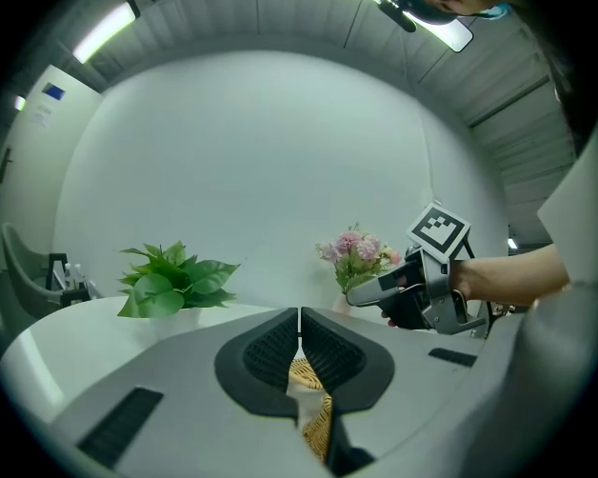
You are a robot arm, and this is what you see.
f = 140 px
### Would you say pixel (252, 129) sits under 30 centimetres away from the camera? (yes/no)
no

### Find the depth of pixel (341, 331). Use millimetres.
69 millimetres

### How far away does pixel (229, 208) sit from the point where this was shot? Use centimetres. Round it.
48 centimetres

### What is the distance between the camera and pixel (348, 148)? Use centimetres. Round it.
54 centimetres

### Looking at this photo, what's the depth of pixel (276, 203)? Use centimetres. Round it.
50 centimetres

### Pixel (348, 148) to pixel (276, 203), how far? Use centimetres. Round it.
40 centimetres

